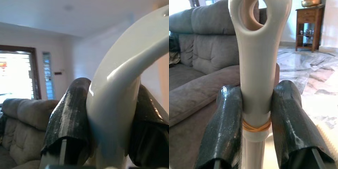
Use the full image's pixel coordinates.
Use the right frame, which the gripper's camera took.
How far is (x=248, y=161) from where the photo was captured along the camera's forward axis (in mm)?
134

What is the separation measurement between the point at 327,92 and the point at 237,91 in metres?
1.537

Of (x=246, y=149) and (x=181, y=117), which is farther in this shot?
(x=181, y=117)

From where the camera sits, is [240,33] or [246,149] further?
[246,149]

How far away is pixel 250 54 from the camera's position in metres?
0.072

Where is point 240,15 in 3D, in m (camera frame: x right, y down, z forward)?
(-0.006, -0.032, 0.067)

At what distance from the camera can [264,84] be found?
0.081 m

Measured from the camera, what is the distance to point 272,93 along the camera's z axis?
9.3 centimetres

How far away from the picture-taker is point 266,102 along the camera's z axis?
0.294 ft

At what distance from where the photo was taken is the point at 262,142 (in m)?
0.114

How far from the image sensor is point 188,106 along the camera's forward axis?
646 mm

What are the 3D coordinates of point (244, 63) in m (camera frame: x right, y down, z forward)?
(-0.005, -0.011, 0.078)

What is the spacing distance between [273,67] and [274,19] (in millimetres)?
25

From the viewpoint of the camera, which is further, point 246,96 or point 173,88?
point 173,88

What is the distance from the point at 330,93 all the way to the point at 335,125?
1.363 ft

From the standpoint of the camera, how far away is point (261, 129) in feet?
0.333

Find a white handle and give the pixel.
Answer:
(255, 70)

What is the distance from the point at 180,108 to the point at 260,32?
661 millimetres
